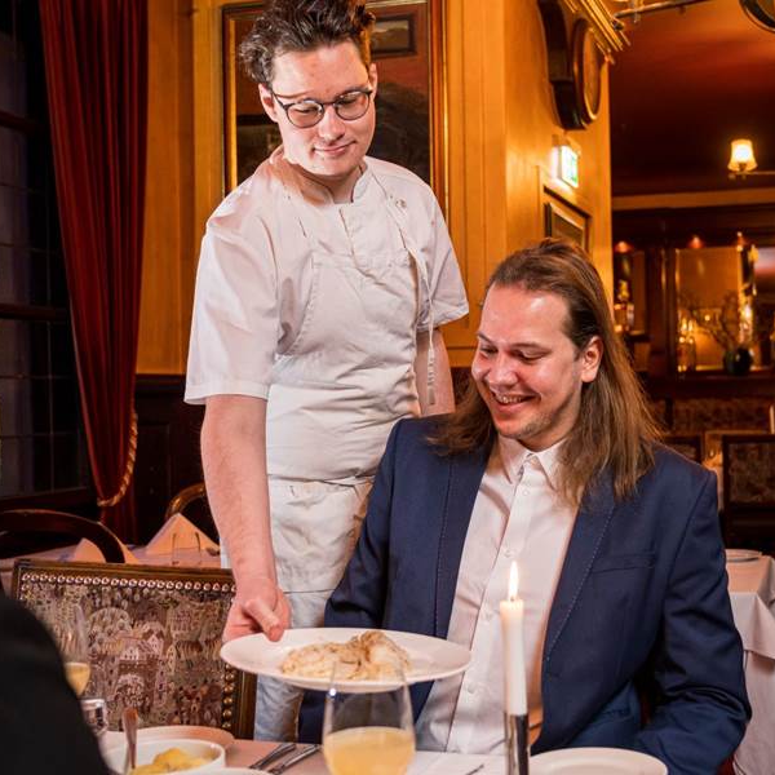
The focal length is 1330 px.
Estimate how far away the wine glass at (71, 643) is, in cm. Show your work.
Endpoints: (67, 603), (80, 695)
True span ≈ 15.9 cm
Span in the image = sqrt((80 - 67)^2 + (695 - 603)^2) = 93 px
Depth = focal length * true span / span in the image = 1330 * 15.9 / 93 = 227.4 cm
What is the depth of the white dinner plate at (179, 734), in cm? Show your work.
Endpoints: (137, 731), (235, 739)
True span ≈ 13.3 cm
Span in the image = sqrt((235 - 137)^2 + (739 - 731)^2) = 98 px
Depth = focal length * true span / span in the image = 1330 * 13.3 / 98 = 180.5 cm
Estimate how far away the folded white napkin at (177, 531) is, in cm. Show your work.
Endpoints: (144, 546), (219, 546)
True span ≈ 23.8 cm
Span in the image = 219 - 144 = 75 px
Depth = focal length * true span / span in the image = 1330 * 23.8 / 75 = 422.1 cm
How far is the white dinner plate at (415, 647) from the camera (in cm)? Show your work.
Endpoints: (219, 656), (471, 656)
True span ≈ 31.1 cm
Span in the image = 471 - 219 = 252 px
Depth = focal length * true span / span in the image = 1330 * 31.1 / 252 = 164.1 cm
